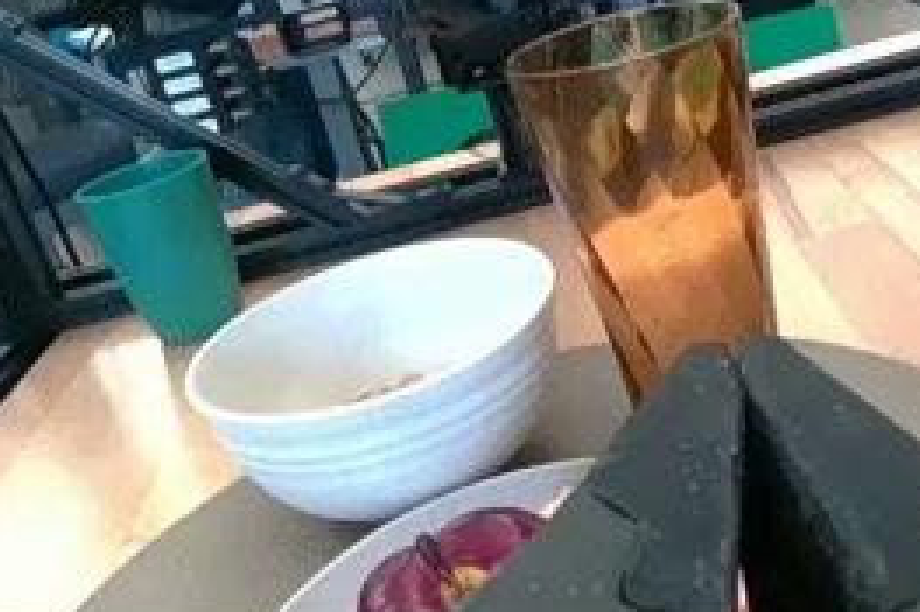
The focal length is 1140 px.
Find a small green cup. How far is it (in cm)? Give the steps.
Position in the image: (145, 204)
Edge pixels: (116, 271), (224, 231)
Span in pixels = sqrt((224 - 116)^2 + (271 - 231)^2) = 115 px
Real span: about 6.6 cm
Distance = focal length * real span / span in pixels = 1140 * 6.6 / 115 = 65.4 cm
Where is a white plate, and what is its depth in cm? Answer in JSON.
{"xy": [323, 603], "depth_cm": 37.6}
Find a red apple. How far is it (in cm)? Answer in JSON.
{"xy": [418, 585], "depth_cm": 25.4}
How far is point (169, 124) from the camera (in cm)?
74.1
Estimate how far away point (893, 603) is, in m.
0.062
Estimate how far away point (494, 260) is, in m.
0.477
